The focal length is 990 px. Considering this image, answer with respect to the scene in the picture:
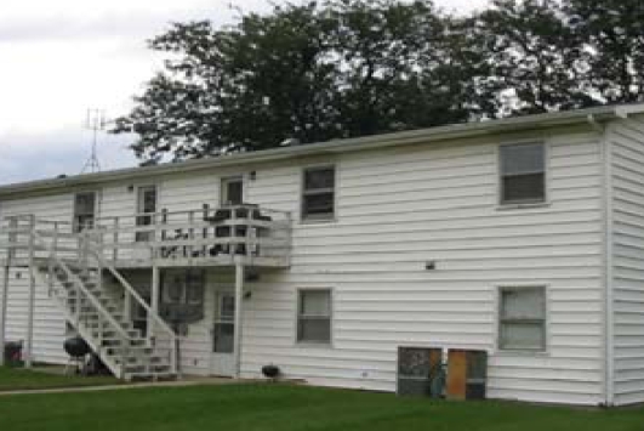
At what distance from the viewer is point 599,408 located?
50.9 ft

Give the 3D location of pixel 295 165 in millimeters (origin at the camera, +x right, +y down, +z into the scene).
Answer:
(-554, -1038, 20716)

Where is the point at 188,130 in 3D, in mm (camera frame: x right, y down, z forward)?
(-5735, -3658, 42921)

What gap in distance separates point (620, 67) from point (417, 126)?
747cm

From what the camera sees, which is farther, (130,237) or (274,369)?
(130,237)

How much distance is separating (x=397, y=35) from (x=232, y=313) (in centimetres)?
2254

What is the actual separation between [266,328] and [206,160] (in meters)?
4.04

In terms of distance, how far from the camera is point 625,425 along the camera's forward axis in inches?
523

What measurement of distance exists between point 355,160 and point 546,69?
1632 cm

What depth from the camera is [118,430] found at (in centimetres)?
1220

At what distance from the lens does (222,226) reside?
66.7ft

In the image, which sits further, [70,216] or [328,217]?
[70,216]

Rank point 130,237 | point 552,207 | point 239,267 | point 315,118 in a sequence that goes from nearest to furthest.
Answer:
point 552,207 < point 239,267 < point 130,237 < point 315,118

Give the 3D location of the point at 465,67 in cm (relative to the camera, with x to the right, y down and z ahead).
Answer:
(509, -526, 3501)

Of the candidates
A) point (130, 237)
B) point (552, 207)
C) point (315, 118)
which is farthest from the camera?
point (315, 118)

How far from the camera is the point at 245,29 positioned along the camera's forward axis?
1644 inches

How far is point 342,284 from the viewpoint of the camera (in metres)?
19.5

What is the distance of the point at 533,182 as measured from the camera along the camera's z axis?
55.8 ft

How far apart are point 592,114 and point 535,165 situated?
5.13ft

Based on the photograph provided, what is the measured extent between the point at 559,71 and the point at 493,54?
8.48ft

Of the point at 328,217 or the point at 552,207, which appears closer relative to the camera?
the point at 552,207

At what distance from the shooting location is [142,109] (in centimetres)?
4381

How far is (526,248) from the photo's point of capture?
16.9m
